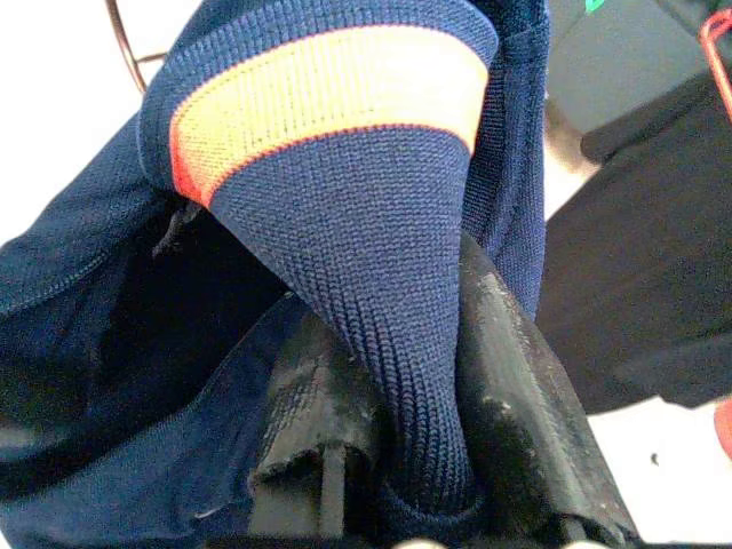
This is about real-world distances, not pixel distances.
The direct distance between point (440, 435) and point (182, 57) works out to 62 mm.
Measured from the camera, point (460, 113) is 65 mm away.
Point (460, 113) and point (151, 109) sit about 45 mm from each other.
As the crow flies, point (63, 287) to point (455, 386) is 82 mm.
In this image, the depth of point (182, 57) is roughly 66 mm.
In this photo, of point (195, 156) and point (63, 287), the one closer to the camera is point (195, 156).
